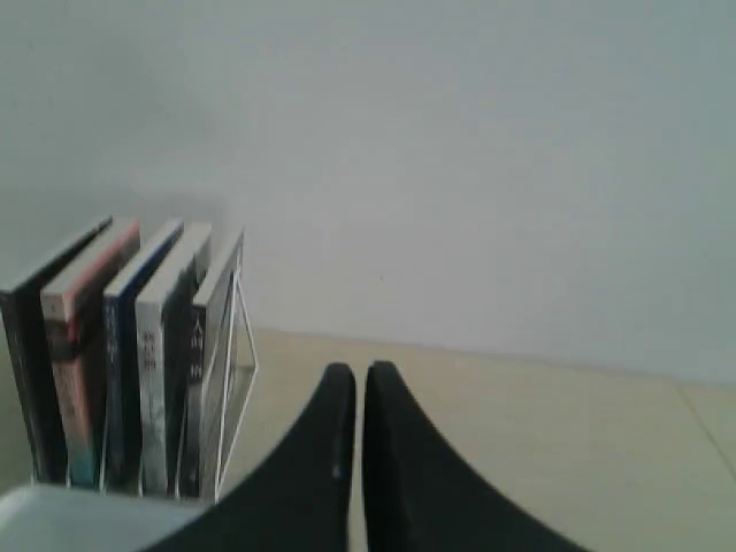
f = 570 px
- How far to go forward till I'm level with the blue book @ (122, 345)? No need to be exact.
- Approx. 28 cm.
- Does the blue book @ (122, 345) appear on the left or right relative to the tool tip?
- Left.
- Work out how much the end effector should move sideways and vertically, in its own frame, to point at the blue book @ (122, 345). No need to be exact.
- Left: 18 cm and down: 14 cm.
